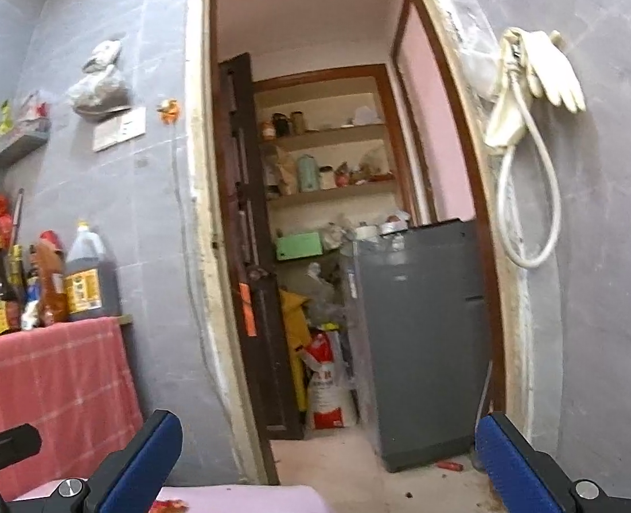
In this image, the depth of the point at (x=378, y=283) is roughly 112.1 cm.
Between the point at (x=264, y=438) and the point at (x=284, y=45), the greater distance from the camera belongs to the point at (x=284, y=45).
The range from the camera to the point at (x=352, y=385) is 164.8 cm.
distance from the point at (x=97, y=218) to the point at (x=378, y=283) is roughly 86.2 cm
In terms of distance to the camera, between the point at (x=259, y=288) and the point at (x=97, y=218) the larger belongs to the point at (x=259, y=288).
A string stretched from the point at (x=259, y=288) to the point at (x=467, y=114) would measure 112.8 cm.
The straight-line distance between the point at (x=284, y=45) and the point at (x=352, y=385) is 211.1 cm.
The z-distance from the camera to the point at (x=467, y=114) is 81.8 cm.
